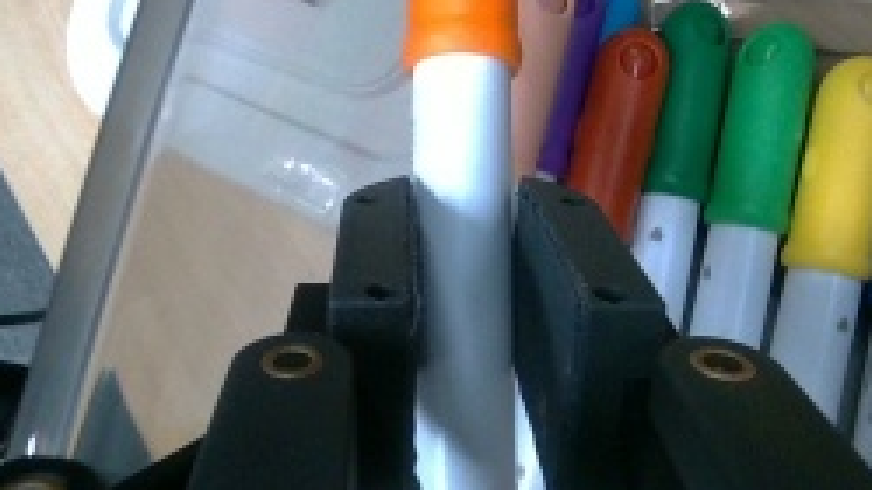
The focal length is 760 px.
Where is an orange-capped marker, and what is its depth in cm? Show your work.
Pixel: (628, 82)
Endpoints: (579, 121), (654, 140)
Apparent span = sqrt((654 - 579)^2 + (140 - 121)^2) = 77 px
Actual span ≈ 1.7 cm
Depth = focal length * actual span / apparent span = 760 * 1.7 / 77 = 16.8 cm
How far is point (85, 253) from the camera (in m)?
0.082
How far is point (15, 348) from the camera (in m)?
1.118
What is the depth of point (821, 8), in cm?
18.3
